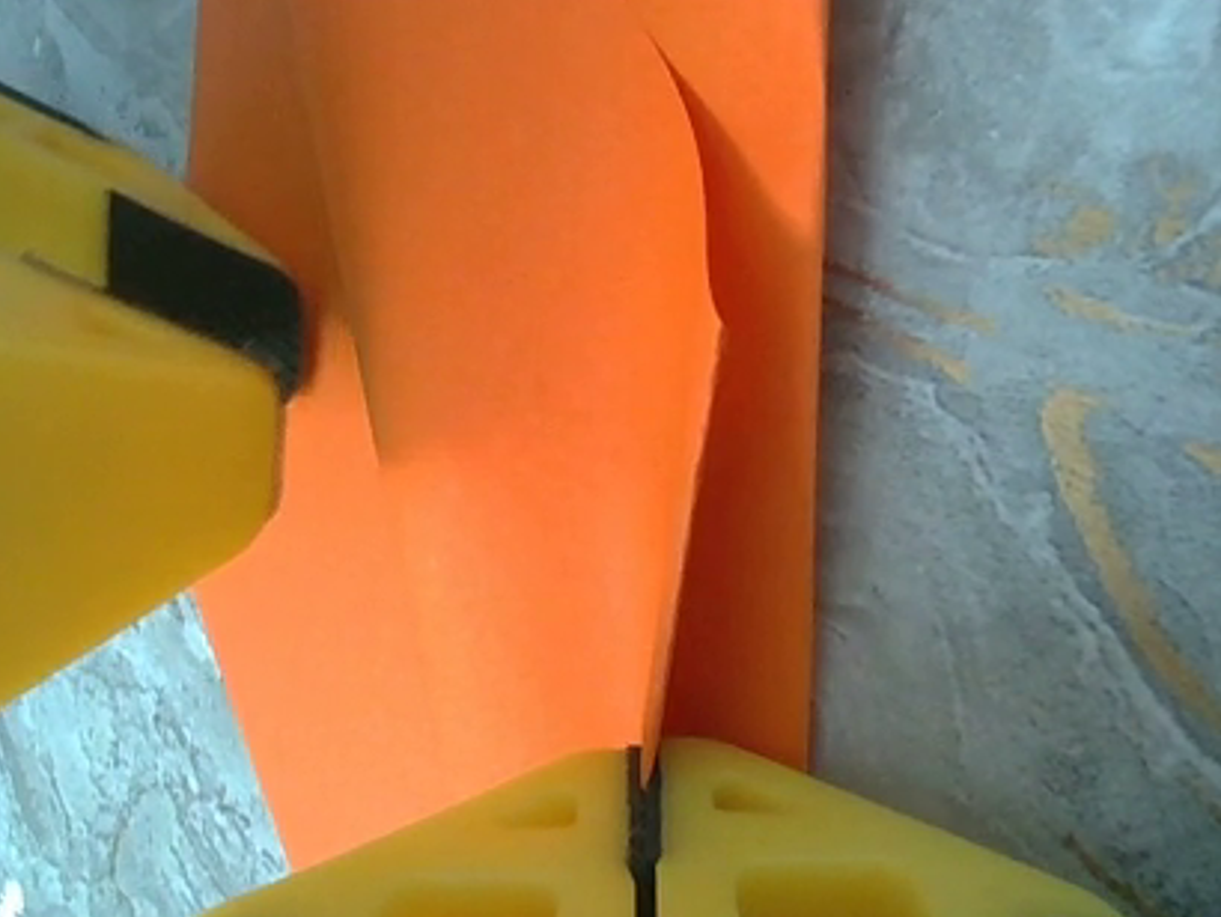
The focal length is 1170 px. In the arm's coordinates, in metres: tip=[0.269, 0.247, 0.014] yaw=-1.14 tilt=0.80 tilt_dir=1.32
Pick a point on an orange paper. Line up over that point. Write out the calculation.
Orange paper: pixel (507, 93)
Where the gripper would land: (681, 787)
Offset right in the image ~ -0.011 m
Offset up in the image ~ 0.058 m
Image right, in the arm's axes = (cos(yaw), sin(yaw)) = (cos(-1.14), sin(-1.14)) = (0.418, -0.909)
Image up, in the arm's axes = (-sin(yaw), cos(yaw)) = (0.909, 0.418)
Move = offset right * image right + offset up * image up = -0.011 * (0.418, -0.909) + 0.058 * (0.909, 0.418) = (0.048, 0.034) m
New position = tip + move = (0.269, 0.247) + (0.048, 0.034) = (0.317, 0.281) m
Distance to move = sqrt(0.048**2 + 0.034**2) = 0.059 m
Lined up already (within 0.02 m)? 0.059 >= 0.02, so no
